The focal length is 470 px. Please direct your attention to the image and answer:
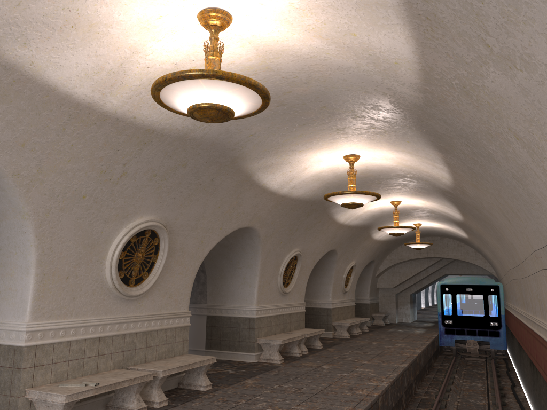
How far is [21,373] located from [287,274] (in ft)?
25.4

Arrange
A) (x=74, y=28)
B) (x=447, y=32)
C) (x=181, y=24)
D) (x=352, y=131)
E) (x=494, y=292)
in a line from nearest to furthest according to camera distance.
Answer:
(x=447, y=32) → (x=74, y=28) → (x=181, y=24) → (x=352, y=131) → (x=494, y=292)

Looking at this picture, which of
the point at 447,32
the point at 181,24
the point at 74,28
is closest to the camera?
the point at 447,32

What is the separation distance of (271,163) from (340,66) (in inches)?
132

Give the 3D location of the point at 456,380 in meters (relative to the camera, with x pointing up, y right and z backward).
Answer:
(-5.33, 5.54, -14.34)

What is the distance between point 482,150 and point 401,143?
226 cm

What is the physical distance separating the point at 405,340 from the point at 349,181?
9187 millimetres

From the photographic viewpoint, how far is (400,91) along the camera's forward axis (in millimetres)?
4893

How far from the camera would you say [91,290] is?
6227 mm

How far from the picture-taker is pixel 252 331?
10.7m

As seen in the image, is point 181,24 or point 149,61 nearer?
point 181,24

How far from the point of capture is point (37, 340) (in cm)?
547

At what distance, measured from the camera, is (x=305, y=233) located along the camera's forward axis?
12131 millimetres

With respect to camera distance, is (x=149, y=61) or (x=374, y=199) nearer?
(x=149, y=61)

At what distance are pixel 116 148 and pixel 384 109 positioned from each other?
324 centimetres

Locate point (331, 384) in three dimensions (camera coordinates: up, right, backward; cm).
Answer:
(-315, 102, -831)

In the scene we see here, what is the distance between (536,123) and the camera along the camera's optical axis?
119 inches

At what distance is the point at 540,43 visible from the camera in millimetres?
2217

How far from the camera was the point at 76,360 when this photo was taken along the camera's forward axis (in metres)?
5.98

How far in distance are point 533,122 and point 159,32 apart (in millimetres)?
3163

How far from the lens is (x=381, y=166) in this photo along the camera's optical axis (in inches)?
360

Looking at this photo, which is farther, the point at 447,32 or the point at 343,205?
the point at 343,205

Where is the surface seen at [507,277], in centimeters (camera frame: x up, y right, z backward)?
(-213, 687, -1392)
